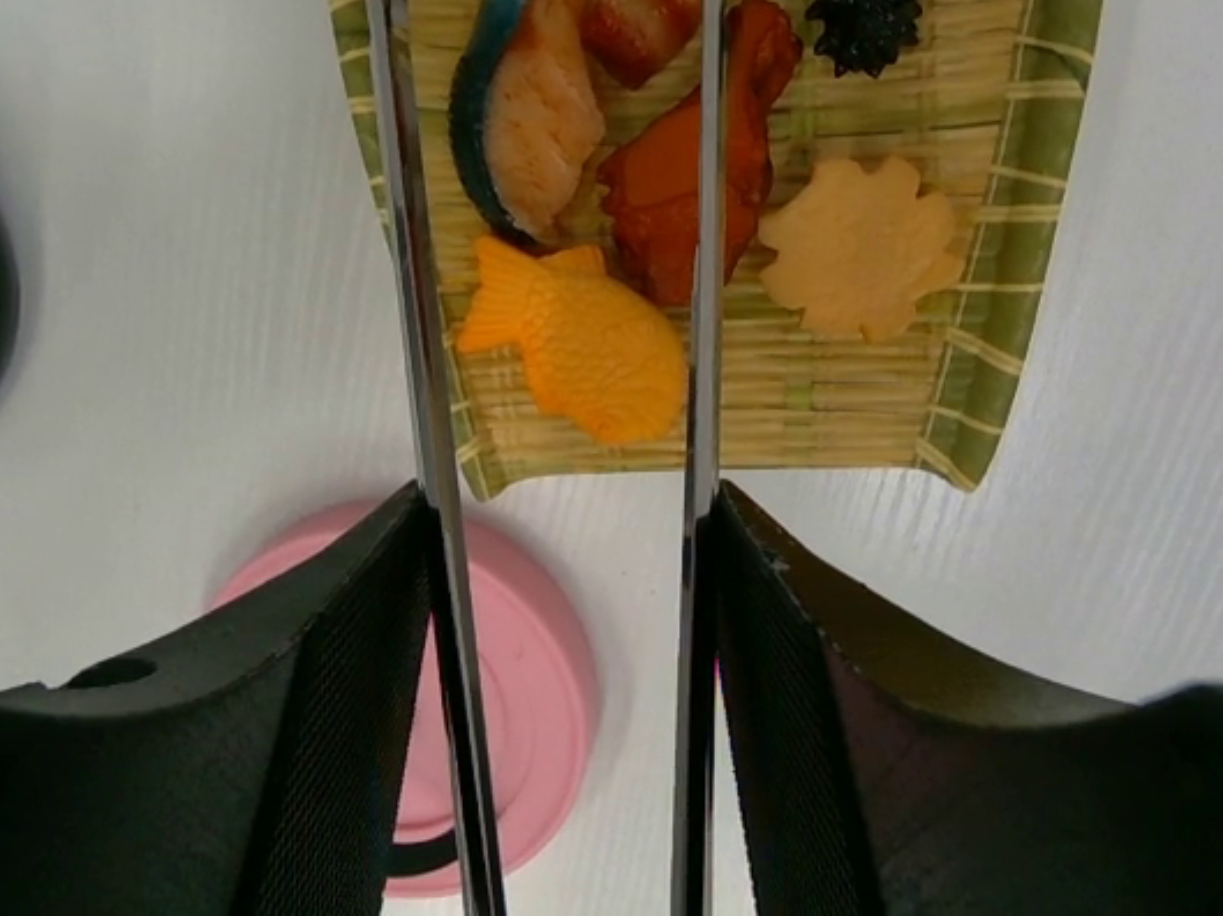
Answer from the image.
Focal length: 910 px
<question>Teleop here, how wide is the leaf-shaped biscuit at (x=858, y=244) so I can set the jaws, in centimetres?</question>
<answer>Around 3.6cm</answer>
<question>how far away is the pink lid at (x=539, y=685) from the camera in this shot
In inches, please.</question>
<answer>Around 10.1in</answer>
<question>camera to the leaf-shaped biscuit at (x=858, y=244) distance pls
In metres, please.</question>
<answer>Around 0.204m</answer>
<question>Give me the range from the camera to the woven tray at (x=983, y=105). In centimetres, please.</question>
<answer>Around 20.2cm</answer>
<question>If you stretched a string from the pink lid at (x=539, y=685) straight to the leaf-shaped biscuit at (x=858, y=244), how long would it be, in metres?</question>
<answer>Around 0.149m</answer>
